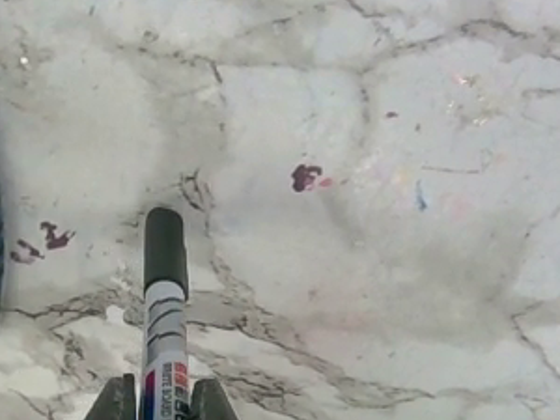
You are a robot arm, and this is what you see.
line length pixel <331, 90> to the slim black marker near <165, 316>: 0.085 metres
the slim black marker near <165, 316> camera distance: 0.167 metres
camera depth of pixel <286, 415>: 0.260 metres
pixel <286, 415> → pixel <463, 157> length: 0.108 metres
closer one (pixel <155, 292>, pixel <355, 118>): pixel <155, 292>
